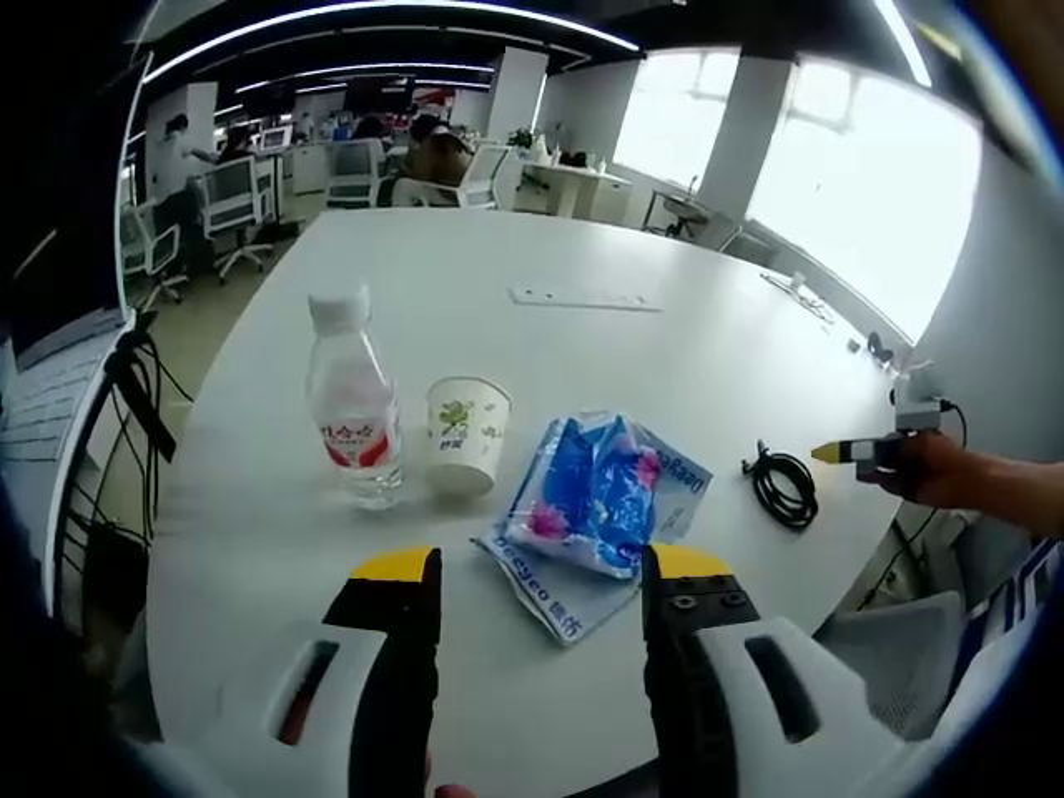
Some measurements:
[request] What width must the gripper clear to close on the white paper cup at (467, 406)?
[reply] It measures about 5.7 cm.
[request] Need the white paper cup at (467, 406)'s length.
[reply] It comes to about 9.2 cm.
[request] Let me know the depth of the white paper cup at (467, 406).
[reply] 26.3 cm, roughly.
